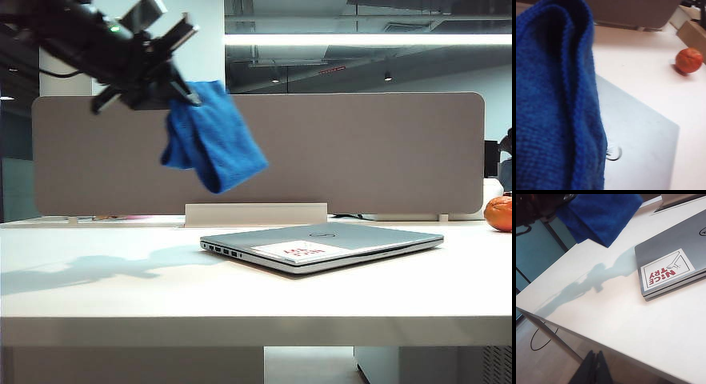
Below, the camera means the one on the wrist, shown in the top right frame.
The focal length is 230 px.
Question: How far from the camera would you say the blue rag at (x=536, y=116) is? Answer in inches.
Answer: About 3.2 in

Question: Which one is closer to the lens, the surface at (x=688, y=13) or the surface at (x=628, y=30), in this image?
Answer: The surface at (x=628, y=30)

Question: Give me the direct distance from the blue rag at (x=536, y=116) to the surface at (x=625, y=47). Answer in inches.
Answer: About 25.9 in

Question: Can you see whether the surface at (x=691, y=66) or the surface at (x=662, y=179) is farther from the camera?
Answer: The surface at (x=691, y=66)

